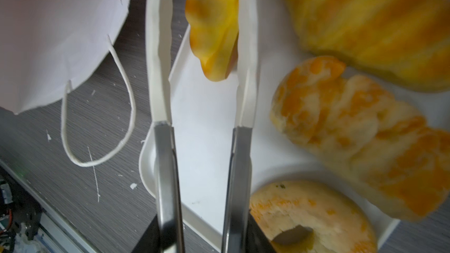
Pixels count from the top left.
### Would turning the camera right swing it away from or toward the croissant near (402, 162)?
toward

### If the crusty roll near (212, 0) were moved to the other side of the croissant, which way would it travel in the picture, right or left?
right

